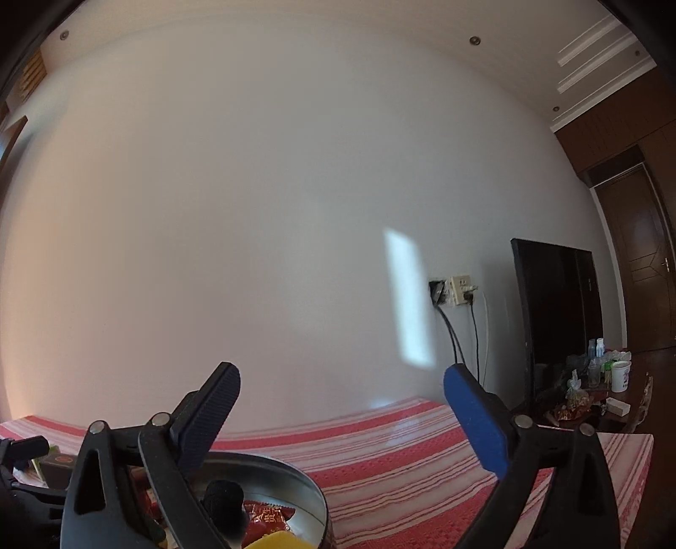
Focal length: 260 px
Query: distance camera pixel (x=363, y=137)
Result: 72.4 centimeters
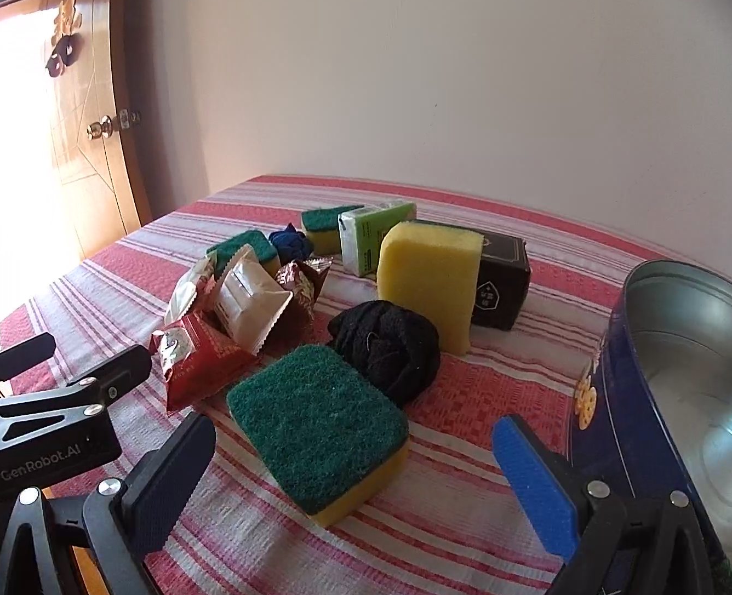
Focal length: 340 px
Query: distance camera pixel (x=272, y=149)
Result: 63.6 centimeters
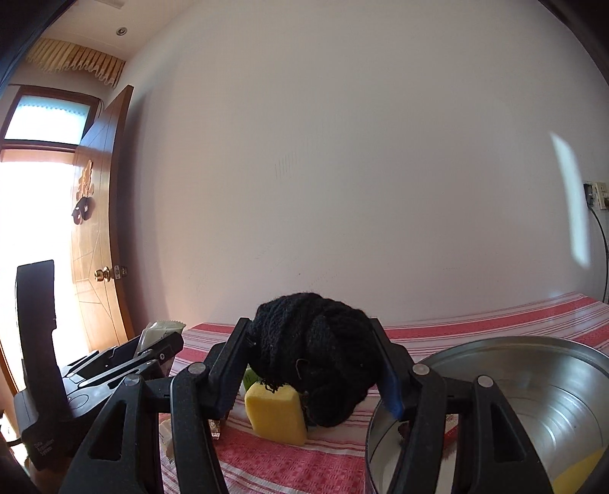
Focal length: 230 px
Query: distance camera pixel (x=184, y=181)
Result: 67.5 centimeters
